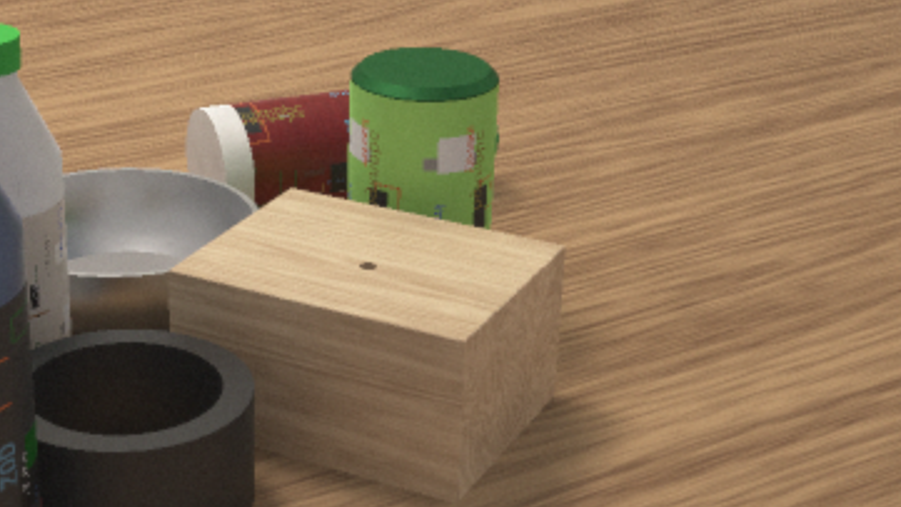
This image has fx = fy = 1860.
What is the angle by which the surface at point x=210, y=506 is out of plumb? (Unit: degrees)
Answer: 0
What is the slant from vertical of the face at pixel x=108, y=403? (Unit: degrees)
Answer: 0
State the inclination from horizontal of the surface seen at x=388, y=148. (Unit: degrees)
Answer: 90
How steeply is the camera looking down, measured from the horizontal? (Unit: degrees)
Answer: 24
